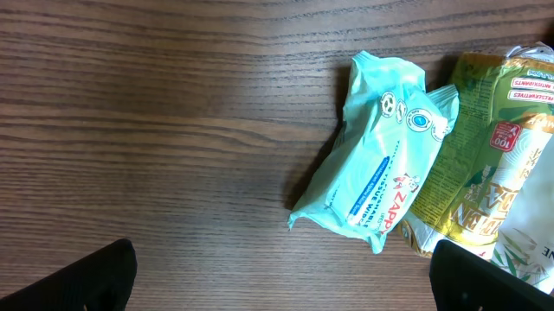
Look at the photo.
<question>How far forward must the end effector still travel before its fingertips draw level with the teal packet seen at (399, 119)? I need it in centimetres. Digits only.</question>
<answer>8.2</answer>
<question>How far should the hand move laterally to line up with the teal packet? I need it in centimetres. Digits only. Positive means right.</question>
<answer>7.0</answer>
<question>Using the camera on the wrist, should the hand be nudged up or down to point right at the teal packet?</question>
<answer>up</answer>
